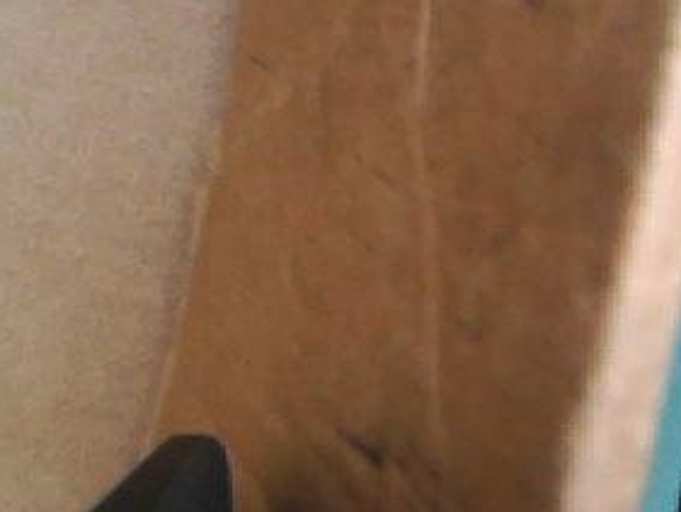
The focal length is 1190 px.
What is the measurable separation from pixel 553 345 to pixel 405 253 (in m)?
0.03

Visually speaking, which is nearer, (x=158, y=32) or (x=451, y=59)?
(x=451, y=59)

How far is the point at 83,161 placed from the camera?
17.2cm

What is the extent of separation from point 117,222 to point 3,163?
0.057ft

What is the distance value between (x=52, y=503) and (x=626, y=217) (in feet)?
0.41

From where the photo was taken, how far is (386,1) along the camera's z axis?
0.12m

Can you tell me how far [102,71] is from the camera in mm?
170

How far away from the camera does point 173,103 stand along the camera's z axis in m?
0.17

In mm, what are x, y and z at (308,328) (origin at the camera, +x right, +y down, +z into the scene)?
(-3, 8, 126)

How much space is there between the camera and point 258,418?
5.40 inches

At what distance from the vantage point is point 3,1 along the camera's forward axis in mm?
170

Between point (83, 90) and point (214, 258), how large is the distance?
1.22 inches

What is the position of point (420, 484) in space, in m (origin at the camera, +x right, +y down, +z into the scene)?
(0.007, 0.018, 0.097)

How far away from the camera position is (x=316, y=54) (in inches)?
5.32

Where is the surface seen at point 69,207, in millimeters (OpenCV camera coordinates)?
(-38, -7, 173)

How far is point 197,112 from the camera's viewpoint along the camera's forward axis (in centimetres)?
17.1

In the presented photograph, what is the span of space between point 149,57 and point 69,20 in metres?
0.01

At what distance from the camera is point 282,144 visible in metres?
0.14

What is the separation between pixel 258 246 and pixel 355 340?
0.04m
